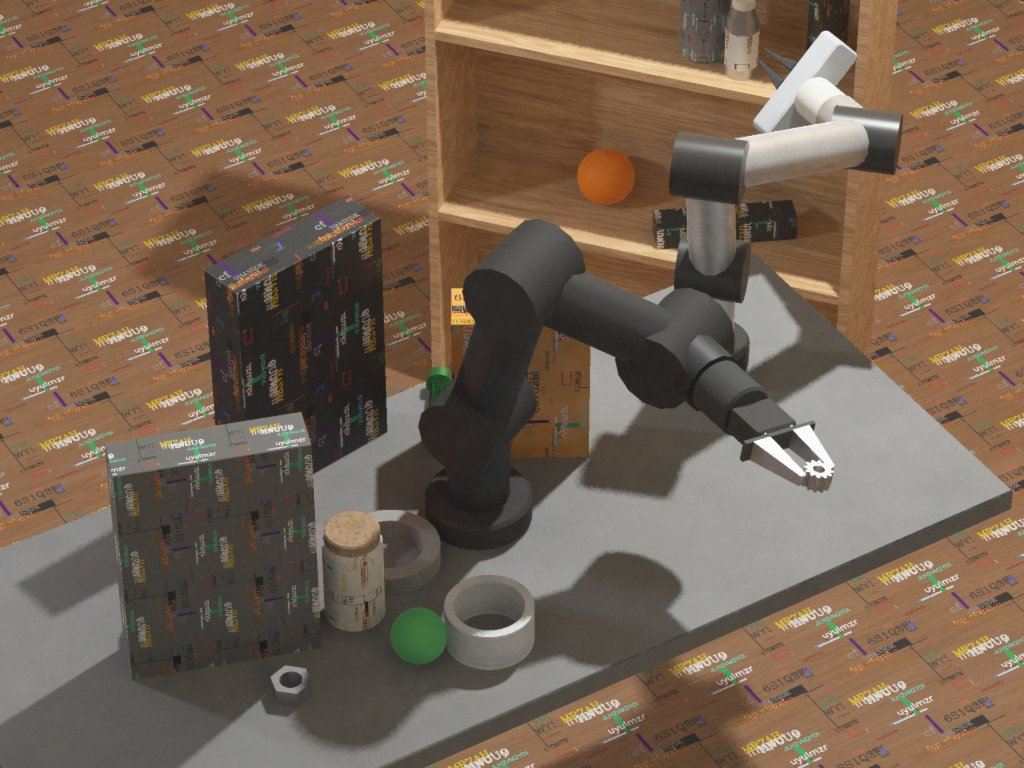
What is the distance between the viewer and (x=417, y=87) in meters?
5.828

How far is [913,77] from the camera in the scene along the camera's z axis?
19.181ft

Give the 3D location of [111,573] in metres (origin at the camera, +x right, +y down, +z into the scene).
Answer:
(-0.434, 0.206, 3.950)

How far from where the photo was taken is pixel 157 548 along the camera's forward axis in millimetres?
3714

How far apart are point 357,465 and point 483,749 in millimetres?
736

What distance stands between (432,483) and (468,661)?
25.6cm

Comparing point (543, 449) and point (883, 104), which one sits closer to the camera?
point (543, 449)

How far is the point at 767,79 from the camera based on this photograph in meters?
4.773

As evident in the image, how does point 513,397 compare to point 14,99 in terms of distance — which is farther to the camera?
point 14,99

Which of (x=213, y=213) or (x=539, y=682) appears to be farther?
(x=213, y=213)

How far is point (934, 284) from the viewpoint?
17.838 feet

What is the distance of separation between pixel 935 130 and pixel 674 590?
197.4 centimetres

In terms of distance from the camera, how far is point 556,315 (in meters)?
3.759

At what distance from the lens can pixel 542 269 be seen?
372.6 centimetres

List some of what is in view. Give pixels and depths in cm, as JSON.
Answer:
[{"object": "gear", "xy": [818, 476], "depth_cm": 368.2}]

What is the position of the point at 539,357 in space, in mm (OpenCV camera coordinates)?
(30, -29, 3999)

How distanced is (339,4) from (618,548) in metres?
2.220

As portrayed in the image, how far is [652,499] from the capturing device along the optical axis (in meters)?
4.040
